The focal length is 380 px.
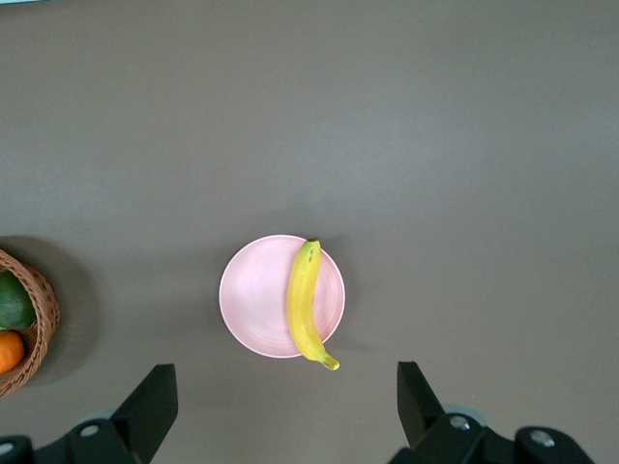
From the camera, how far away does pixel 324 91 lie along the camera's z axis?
1.906 feet

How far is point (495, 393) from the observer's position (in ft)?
2.050

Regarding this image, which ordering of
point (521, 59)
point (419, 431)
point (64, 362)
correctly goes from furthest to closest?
point (64, 362) → point (521, 59) → point (419, 431)

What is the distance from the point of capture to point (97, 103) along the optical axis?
0.580m

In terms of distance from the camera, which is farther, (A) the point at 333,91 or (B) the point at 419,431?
(A) the point at 333,91

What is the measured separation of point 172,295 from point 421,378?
0.547 m

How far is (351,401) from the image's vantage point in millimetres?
625

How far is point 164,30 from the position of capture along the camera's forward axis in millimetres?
572

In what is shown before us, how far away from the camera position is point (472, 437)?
0.098 meters

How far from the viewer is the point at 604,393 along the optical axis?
62.6 cm

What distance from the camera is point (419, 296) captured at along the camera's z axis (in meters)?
0.610

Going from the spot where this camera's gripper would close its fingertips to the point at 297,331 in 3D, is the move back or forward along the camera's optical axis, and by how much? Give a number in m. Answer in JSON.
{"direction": "forward", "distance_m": 0.404}

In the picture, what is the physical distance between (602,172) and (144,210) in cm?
73.5

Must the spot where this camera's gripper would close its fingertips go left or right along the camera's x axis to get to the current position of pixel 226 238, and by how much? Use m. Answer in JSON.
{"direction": "left", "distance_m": 0.126}

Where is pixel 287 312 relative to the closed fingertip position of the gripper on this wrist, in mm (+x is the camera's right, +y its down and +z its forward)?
(-26, 62, 413)

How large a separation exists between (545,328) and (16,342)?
0.838 m

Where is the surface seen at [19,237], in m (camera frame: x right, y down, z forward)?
(-0.471, 0.006, 0.597)

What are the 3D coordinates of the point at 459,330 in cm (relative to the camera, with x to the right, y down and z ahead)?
(24.4, 16.0, 61.5)

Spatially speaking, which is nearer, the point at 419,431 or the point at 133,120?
the point at 419,431

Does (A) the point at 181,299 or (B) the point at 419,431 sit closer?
(B) the point at 419,431

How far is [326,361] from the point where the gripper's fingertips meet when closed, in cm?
42.0

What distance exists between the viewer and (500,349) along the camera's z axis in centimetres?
61.8

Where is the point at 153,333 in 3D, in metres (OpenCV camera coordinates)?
(-0.261, 0.165, 0.613)

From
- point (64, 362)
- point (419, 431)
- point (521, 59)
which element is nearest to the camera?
point (419, 431)

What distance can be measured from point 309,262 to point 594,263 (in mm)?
470

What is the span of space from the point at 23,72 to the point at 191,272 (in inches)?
15.86

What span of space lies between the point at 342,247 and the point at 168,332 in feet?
1.040
